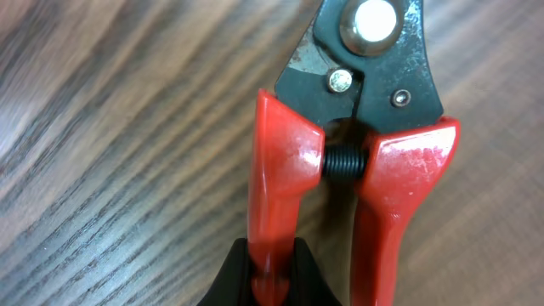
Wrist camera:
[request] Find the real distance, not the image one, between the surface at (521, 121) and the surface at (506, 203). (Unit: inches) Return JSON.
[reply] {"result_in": 1.3}
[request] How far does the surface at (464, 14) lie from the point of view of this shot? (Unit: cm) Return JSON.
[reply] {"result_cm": 7.9}
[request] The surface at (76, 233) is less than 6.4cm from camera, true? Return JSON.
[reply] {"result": false}
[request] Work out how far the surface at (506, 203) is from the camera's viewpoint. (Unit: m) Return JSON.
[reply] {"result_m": 0.104}
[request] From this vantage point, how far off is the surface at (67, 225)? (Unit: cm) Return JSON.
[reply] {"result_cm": 9.5}
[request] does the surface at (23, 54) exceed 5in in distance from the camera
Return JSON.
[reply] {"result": false}
